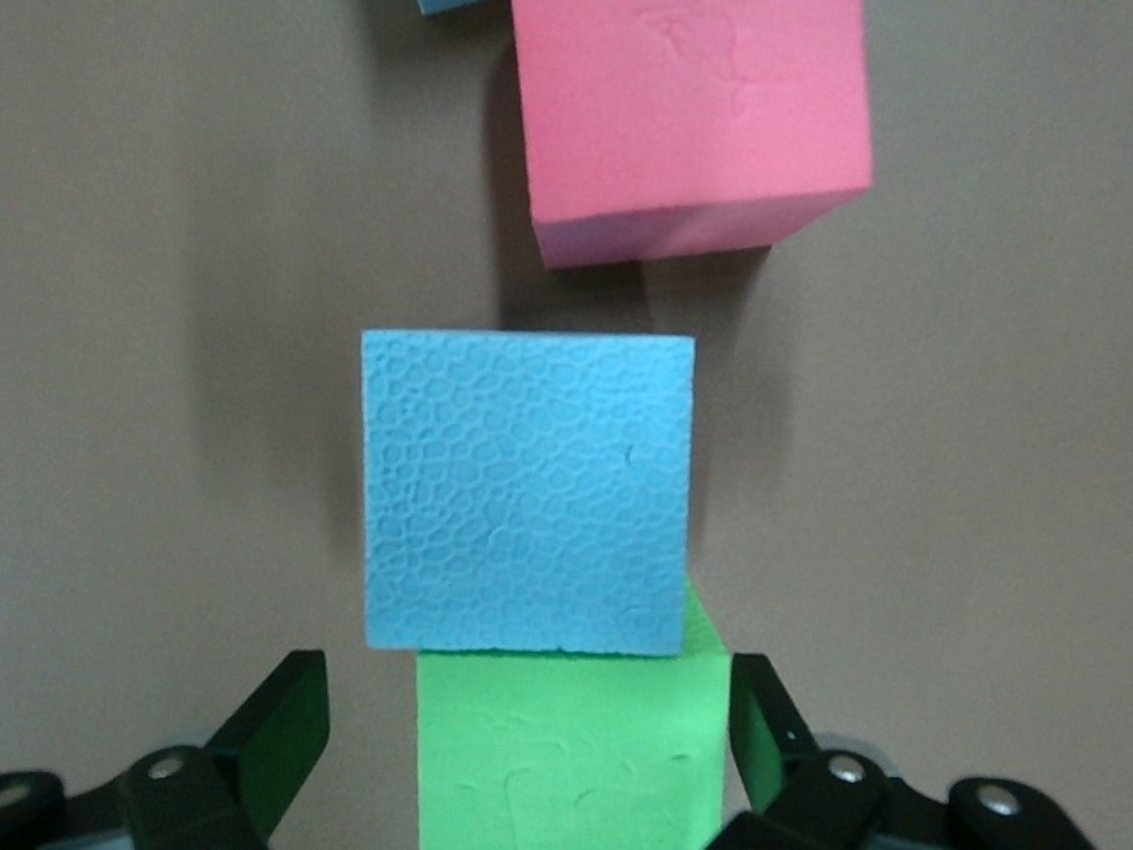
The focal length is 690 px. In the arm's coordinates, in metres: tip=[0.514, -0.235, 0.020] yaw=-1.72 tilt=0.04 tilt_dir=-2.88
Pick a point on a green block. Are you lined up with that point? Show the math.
Green block: at (549, 751)
Spot straight below the gripper: (529, 692)
Offset right in the picture ≈ 0.005 m
Offset up in the picture ≈ 0.005 m, ignoring height (the point only appears below the landing spot because of the viewpoint)
Picture right, in the arm's axes = (cos(yaw), sin(yaw)) = (cos(-1.72), sin(-1.72)) = (-0.149, -0.989)
Picture up, in the arm's axes = (-sin(yaw), cos(yaw)) = (0.989, -0.149)
Move = offset right × picture right + offset up × picture up = 0.005 × (-0.149, -0.989) + 0.005 × (0.989, -0.149) = (0.004, -0.006) m
Goal = tip + move = (0.514, -0.235) + (0.004, -0.006) = (0.518, -0.241) m
Length of the move = √(0.004² + (-0.006)²) = 0.007 m
Lined up (within 0.02 m)? 0.007 < 0.02, so yes
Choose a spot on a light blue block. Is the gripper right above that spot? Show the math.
Light blue block: at (528, 452)
Spot straight below the gripper: (529, 692)
Offset right in the picture ≈ 0.004 m
Offset up in the picture ≈ 0.063 m
Picture right, in the arm's axes = (cos(yaw), sin(yaw)) = (cos(-1.72), sin(-1.72)) = (-0.149, -0.989)
Picture up, in the arm's axes = (-sin(yaw), cos(yaw)) = (0.989, -0.149)
Move = offset right × picture right + offset up × picture up = 0.004 × (-0.149, -0.989) + 0.063 × (0.989, -0.149) = (0.062, -0.013) m
Goal = tip + move = (0.514, -0.235) + (0.062, -0.013) = (0.576, -0.248) m
Length of the move = √(0.062² + (-0.013)²) = 0.063 m
Lined up (within 0.02 m)? 0.063 ≥ 0.02, so no
